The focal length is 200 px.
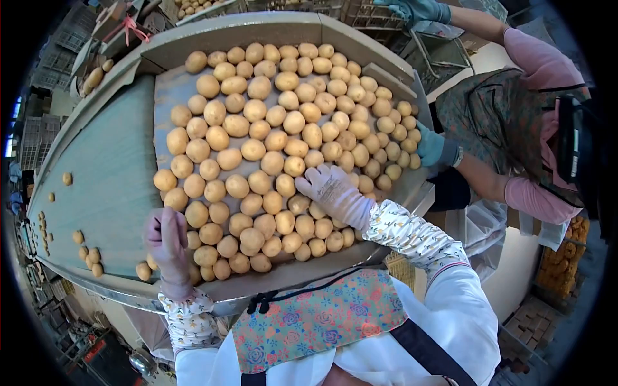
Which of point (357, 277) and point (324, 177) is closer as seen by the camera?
point (357, 277)

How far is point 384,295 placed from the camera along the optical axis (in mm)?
231

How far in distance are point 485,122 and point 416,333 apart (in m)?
0.748

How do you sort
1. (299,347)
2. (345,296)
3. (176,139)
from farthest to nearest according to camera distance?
(176,139), (345,296), (299,347)

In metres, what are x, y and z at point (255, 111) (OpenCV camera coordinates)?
(-0.106, -0.162, 0.360)

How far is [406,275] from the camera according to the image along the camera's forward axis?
1.177 metres

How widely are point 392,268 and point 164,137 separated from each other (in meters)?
1.328

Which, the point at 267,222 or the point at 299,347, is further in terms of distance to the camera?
the point at 267,222

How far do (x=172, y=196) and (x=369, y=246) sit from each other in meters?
0.452

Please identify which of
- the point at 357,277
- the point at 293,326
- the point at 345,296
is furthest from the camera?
the point at 357,277

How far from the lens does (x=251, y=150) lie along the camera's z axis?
354mm

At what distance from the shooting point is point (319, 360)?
167 mm

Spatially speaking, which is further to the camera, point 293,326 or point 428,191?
point 428,191

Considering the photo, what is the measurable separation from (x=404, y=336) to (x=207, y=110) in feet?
1.549

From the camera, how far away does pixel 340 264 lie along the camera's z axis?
1.309ft

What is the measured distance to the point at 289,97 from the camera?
1.240 ft

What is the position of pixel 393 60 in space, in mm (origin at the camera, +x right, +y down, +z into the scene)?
(201, -321, 371)

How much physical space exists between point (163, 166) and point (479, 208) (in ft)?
4.748

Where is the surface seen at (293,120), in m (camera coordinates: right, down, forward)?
(-0.032, -0.145, 0.380)

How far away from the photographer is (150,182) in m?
0.306

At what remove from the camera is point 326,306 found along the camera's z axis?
235 millimetres

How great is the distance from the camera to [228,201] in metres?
0.391

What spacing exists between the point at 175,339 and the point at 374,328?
0.339m
